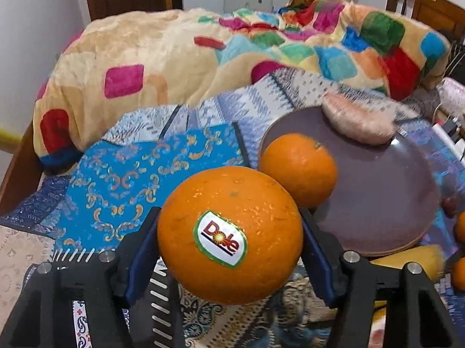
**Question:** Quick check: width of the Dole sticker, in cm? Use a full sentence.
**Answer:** The span of the Dole sticker from edge to edge is 2.1 centimetres.

